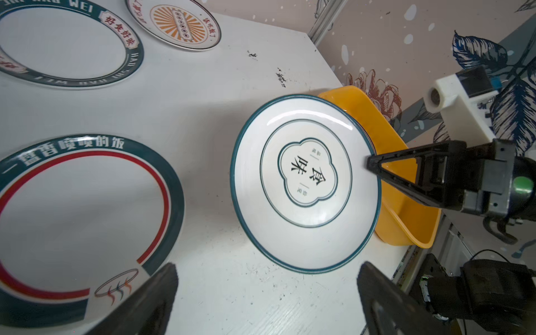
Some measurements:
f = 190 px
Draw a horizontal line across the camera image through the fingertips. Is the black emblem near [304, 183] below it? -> No.
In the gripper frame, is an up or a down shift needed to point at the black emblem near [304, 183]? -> Down.
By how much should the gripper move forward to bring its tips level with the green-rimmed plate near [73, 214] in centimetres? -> Approx. 9.6 cm.
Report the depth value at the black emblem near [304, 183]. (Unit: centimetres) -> Approx. 21.4 cm.
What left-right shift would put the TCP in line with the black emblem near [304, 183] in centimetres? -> Right 4.5 cm.
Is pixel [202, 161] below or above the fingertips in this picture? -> Above.
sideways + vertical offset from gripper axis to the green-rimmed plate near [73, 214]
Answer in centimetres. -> Left 20.3 cm, down 4.6 cm.
